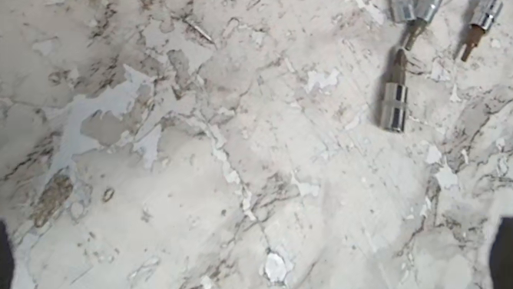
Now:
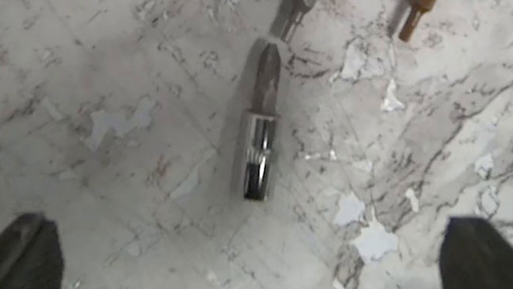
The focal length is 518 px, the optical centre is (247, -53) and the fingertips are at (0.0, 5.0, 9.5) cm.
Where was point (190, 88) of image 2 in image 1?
[357, 68]
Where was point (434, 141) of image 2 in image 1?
[475, 123]
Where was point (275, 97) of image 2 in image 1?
[404, 77]
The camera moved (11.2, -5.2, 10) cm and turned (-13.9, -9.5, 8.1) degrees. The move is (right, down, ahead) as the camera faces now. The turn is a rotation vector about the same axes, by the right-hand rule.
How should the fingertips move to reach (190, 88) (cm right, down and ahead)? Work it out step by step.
Same point in image 1: (357, 68)
Lens distortion: small
Without the rotation = (357, 68) rotated by (13.9, 9.5, -8.1) degrees = (455, -80)
Parallax in x = 455 - 190 = 265 px
Pixels from centre = 455 - 247 = 208 px
Depth = (focal length · move right - pixels from centre · move ahead) / parallax = (518 · 11.2 - 208 · 10) / 265 = (5801.6 - 2080) / 265 = 3721.6 / 265 = 14.0 cm
Right of the camera ≈ -1.5 cm
Down from the camera ≈ 3.6 cm
From the fingertips = (right, down, depth) - fingertips = (-1.5, 3.6, 14.0) - (0.0, 5.0, 9.5) = (-1.5, -1.4, 4.5) cm
If I closed now, would that point be between the fingertips? no
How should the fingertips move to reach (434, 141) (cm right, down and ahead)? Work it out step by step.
Same point in image 1: (475, 123)
Lens distortion: small
Without the rotation = (475, 123) rotated by (13.9, 9.5, -8.1) degrees = (589, -40)
Parallax in y = -40 - 141 = -181 px
Pixels from centre = -40 - (-53) = 13 px
Depth = (focal length · move down - pixels from centre · move ahead) / parallax = (518 · (-5.2) - 13 · 10) / (-181) = (-2693.6 - 130) / (-181) = -2823.6 / (-181) = 15.6 cm
Right of the camera ≈ 5.6 cm
Down from the camera ≈ 5.5 cm
From the fingertips = (right, down, depth) - fingertips = (5.6, 5.5, 15.6) - (0.0, 5.0, 9.5) = (5.6, 0.5, 6.1) cm
If I closed now, would that point be between the fingertips? no
